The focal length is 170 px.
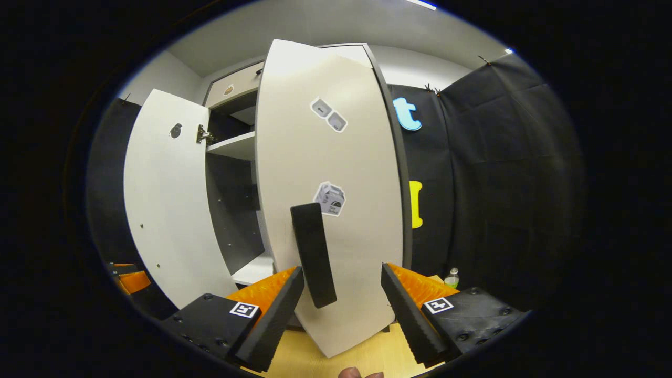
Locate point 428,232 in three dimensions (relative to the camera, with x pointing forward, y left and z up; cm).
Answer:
(97.6, -61.2, -29.7)

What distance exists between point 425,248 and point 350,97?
111.1 cm

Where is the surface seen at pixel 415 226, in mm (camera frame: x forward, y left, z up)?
(960, -495, -236)

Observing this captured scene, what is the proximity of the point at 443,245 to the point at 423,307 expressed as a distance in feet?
4.113

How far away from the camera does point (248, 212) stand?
59.4cm

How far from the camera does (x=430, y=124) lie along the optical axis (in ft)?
3.102

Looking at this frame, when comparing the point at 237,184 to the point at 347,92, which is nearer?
the point at 347,92

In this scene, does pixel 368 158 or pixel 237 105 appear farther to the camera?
pixel 237 105

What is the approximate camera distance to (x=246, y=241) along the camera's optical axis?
0.543 metres

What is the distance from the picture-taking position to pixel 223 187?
450 millimetres

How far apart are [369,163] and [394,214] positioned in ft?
0.407

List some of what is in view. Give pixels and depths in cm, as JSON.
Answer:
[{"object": "small bottle", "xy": [451, 277], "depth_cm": 49.0}]

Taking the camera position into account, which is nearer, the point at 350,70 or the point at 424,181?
the point at 350,70

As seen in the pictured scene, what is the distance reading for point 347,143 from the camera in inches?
10.79

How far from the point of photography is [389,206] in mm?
312

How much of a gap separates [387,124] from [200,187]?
47.9cm

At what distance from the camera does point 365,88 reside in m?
0.293

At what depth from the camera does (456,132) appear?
85.8 centimetres
